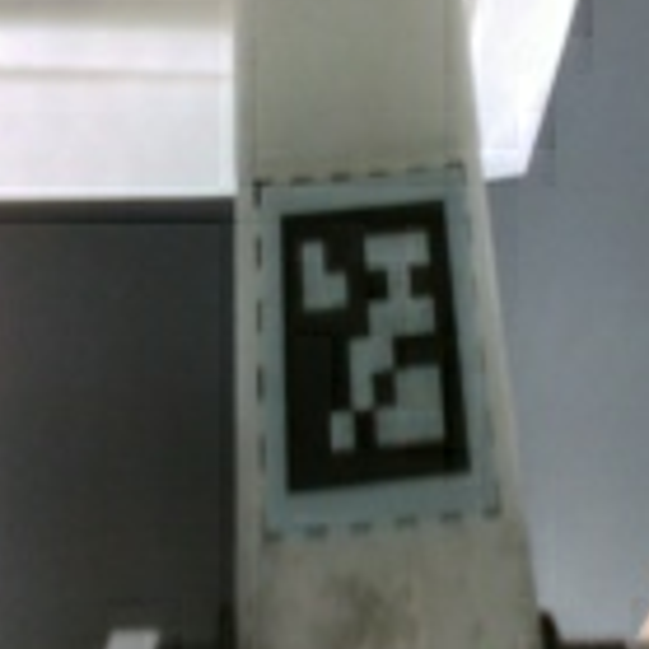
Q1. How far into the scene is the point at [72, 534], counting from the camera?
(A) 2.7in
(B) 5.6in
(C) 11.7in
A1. C

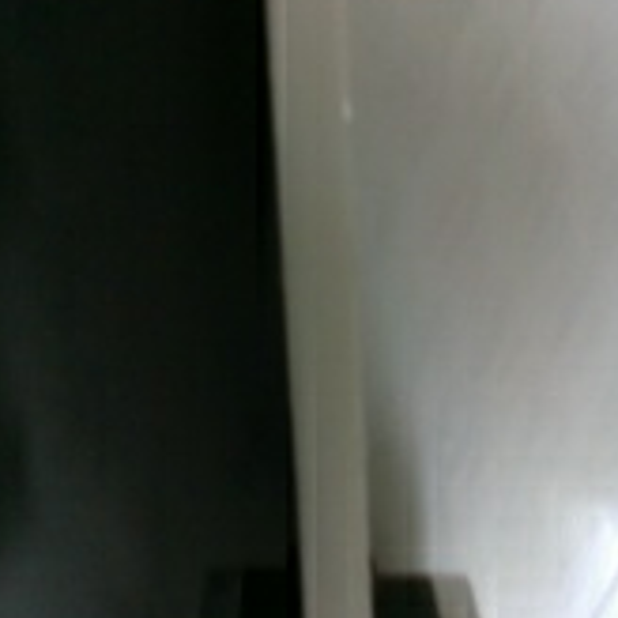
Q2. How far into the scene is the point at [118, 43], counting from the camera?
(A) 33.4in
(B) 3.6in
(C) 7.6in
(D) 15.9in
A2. B

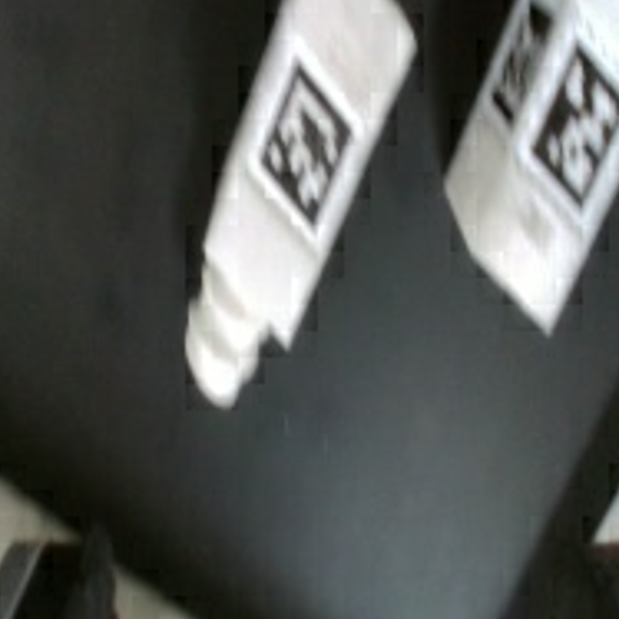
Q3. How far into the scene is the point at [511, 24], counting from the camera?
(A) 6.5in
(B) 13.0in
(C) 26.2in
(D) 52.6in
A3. A

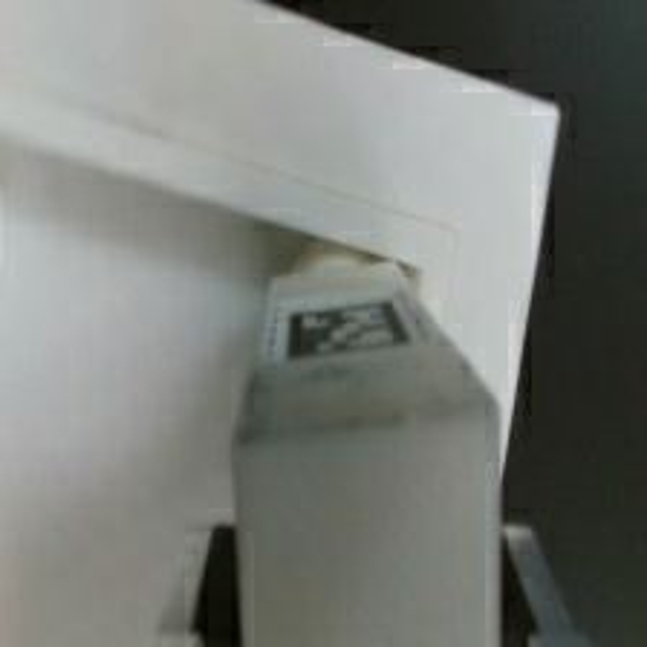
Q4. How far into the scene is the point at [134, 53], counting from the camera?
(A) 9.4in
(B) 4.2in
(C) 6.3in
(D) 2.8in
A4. B

